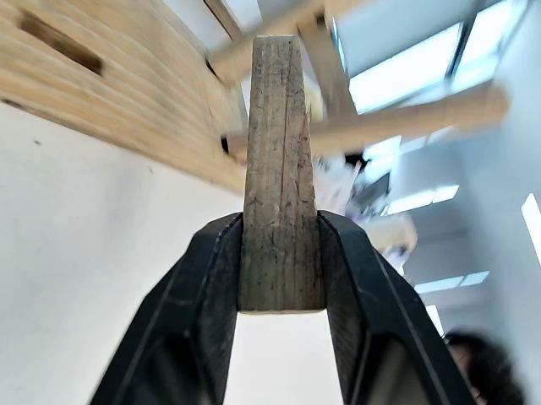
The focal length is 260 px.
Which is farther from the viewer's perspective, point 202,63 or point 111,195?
point 202,63

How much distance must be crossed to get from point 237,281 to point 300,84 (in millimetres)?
98

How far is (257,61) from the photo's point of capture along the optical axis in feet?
0.437

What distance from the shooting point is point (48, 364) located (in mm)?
105

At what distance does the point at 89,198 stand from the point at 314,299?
13.3 cm

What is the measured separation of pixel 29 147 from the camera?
12.1cm

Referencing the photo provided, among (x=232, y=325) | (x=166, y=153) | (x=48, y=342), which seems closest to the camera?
(x=232, y=325)

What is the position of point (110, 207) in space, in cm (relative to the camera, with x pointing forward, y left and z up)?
(14.9, 9.6, 0.3)

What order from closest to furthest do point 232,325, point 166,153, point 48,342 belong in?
point 232,325 < point 48,342 < point 166,153

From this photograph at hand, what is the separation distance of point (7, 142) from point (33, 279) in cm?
6.3

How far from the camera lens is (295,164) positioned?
105 mm

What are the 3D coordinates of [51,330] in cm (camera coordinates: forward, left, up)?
(11.0, 9.6, -5.1)

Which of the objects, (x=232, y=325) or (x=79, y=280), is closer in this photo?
(x=232, y=325)

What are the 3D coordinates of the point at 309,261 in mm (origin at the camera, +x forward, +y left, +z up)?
(88, -12, -17)

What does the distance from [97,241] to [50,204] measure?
2.8 cm

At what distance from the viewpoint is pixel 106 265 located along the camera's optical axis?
139 millimetres

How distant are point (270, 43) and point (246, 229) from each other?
0.108 m

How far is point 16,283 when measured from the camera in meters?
0.104

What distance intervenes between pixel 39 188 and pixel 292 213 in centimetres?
12.1

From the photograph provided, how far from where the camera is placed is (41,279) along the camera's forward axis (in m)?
0.112

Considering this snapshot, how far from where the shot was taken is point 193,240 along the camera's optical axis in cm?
7.1

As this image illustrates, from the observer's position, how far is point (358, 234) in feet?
0.236

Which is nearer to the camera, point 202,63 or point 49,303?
point 49,303
